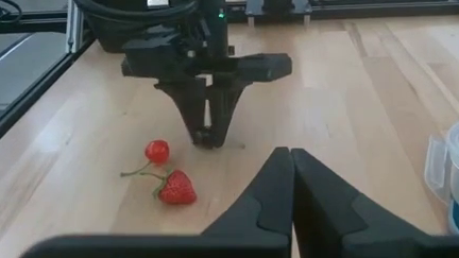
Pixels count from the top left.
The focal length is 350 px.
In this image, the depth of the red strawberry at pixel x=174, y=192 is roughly 31 cm.
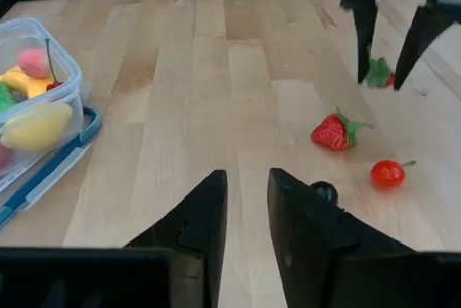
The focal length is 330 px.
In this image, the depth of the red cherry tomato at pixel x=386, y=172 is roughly 26 cm.
